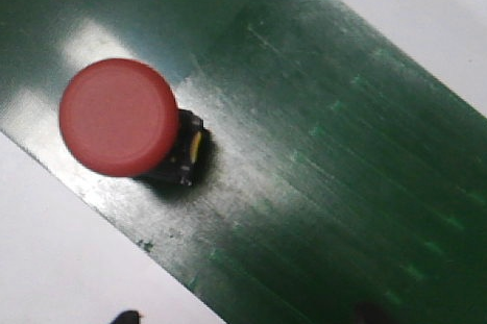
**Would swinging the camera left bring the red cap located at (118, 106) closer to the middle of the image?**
yes

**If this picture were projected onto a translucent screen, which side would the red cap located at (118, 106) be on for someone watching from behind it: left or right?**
right

